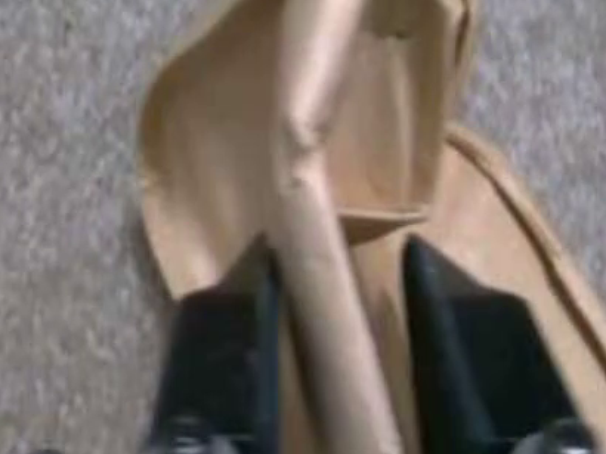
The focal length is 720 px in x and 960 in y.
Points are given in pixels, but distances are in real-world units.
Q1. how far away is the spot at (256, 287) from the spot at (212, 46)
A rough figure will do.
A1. 4 centimeters

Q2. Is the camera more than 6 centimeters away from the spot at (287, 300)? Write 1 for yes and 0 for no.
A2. 1

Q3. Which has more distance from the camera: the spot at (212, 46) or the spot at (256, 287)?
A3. the spot at (212, 46)

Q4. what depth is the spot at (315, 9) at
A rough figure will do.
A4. 13 centimeters

